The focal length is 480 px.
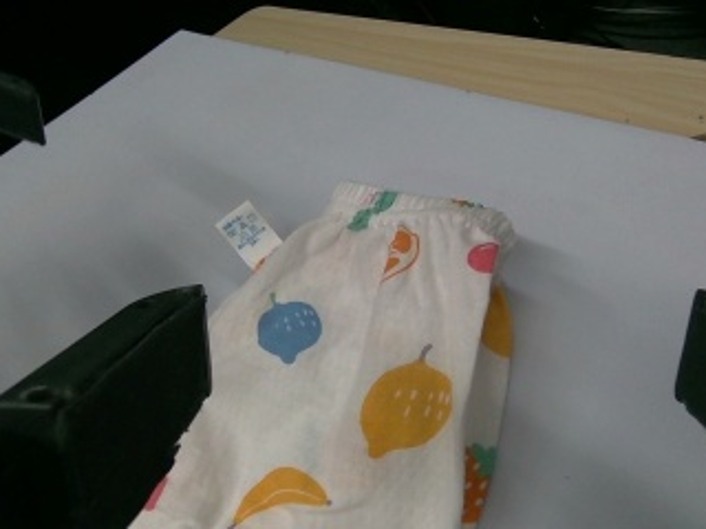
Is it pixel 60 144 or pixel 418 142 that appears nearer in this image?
pixel 418 142

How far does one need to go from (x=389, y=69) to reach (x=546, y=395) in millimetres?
316

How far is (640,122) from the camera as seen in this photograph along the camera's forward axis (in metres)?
0.269

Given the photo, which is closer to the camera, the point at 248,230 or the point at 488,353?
the point at 488,353

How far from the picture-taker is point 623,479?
14.6 cm

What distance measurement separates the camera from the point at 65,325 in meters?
0.297

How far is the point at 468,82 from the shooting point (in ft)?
1.157

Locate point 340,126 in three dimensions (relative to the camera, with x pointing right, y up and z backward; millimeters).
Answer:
(-8, 95, -332)

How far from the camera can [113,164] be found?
0.415 metres

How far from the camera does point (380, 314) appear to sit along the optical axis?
0.178m

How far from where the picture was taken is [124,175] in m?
0.395

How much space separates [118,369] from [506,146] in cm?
24.3

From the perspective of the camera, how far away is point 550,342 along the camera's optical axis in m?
0.184

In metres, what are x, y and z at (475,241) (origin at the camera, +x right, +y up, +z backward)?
(0.045, 0.008, -0.174)

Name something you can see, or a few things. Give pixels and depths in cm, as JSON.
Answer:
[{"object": "label", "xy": [250, 234], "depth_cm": 25.2}, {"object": "pants", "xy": [369, 364], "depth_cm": 17.3}]

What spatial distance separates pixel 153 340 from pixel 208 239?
0.784 feet

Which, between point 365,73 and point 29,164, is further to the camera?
point 29,164

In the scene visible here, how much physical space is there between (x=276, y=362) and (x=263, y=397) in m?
0.016
